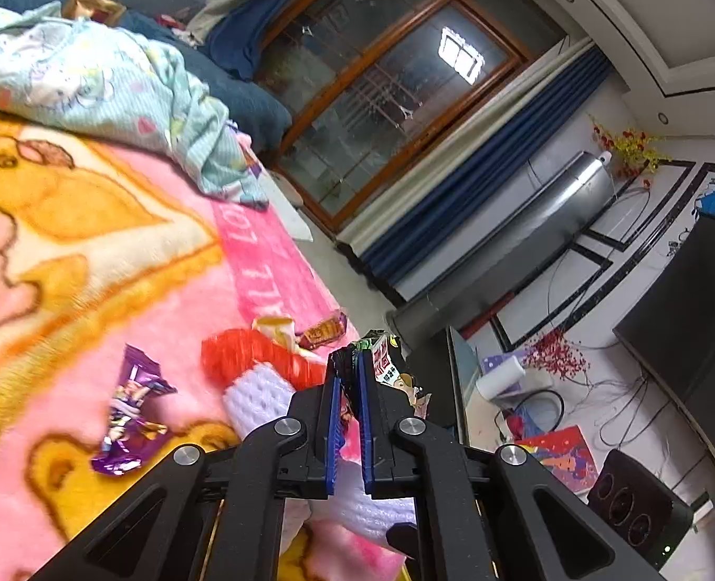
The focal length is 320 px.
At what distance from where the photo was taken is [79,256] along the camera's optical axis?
171 mm

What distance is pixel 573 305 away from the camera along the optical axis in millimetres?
1435

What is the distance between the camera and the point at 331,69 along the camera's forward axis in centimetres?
210.8

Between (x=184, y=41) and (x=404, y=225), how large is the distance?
2001mm

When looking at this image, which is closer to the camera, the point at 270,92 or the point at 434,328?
the point at 434,328

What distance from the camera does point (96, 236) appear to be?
0.206 metres

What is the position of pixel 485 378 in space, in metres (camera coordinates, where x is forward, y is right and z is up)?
(1.189, 0.512, -0.351)

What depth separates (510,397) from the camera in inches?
48.85

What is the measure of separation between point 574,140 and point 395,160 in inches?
55.04

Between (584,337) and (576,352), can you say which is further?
(584,337)

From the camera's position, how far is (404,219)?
81.54 inches

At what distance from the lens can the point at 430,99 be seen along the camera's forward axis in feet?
7.024

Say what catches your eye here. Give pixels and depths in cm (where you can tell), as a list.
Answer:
- purple wrapper (130, 416): 13.6 cm
- pink blanket (83, 280): 16.6 cm
- black speaker (634, 510)

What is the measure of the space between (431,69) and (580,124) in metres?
1.224

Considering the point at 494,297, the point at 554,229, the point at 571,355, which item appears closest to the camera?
the point at 571,355

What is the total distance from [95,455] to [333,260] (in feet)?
6.759

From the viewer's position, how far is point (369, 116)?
226.6 cm

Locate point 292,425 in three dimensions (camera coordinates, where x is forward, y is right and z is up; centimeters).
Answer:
(7.7, -1.6, -3.5)
